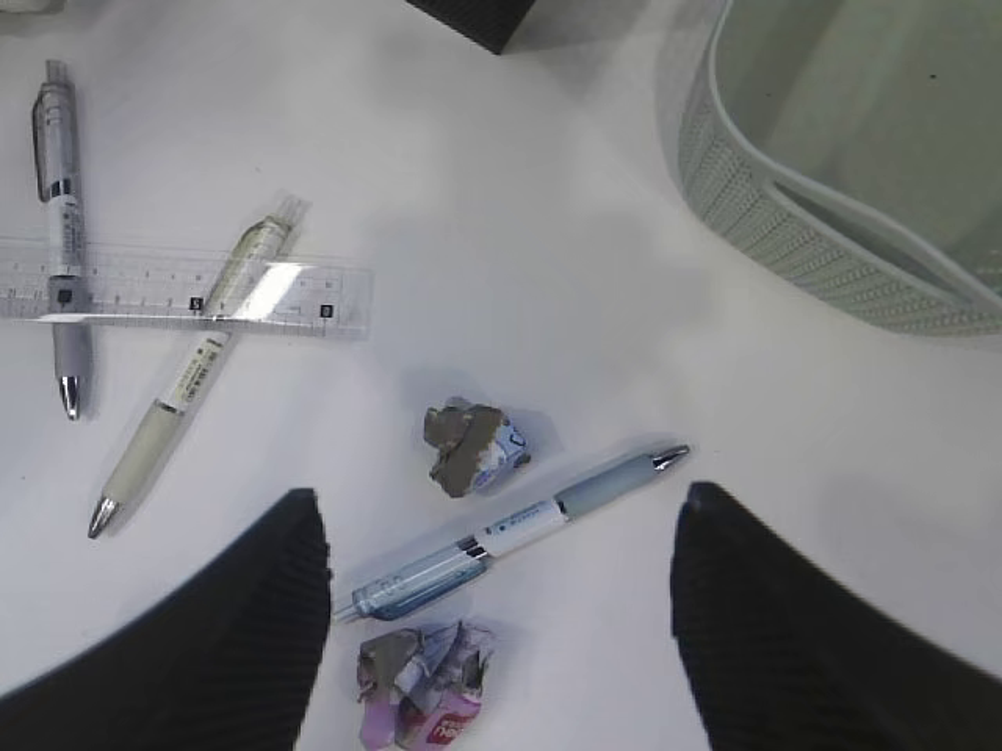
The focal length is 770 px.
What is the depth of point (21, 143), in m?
0.32
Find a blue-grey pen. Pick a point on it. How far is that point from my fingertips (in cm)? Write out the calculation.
Where the fingertips would meet: pixel (496, 507), depth: about 12.1 cm
Blue-grey pen: pixel (426, 579), depth: about 28.4 cm
Ahead = object depth - fingertip depth = 28.4 - 12.1 = 16.3 cm
Right of the fingertips: about -2.7 cm
Down from the fingertips: about 6.1 cm
Total distance = sqrt(ahead^2 + right^2 + down^2) = sqrt(16.3^2 + (-2.7)^2 + 6.1^2) = 17.6 cm
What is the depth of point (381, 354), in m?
0.31
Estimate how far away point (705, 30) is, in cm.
33.8
